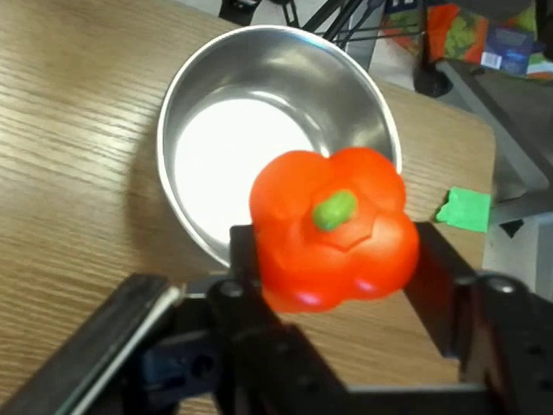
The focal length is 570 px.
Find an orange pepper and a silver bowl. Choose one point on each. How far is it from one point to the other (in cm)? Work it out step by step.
Orange pepper: pixel (334, 229), depth ≈ 14.5 cm
Silver bowl: pixel (271, 95), depth ≈ 31.3 cm
Gap across the image ≈ 6.6 cm
Depth gap = 31.3 − 14.5 = 16.8 cm
Distance = √(gap across the image² + depth gap²) = √(6.6² + 16.8²) = 18.0 cm
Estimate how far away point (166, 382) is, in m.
0.115
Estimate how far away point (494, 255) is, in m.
1.231
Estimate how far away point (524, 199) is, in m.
1.156
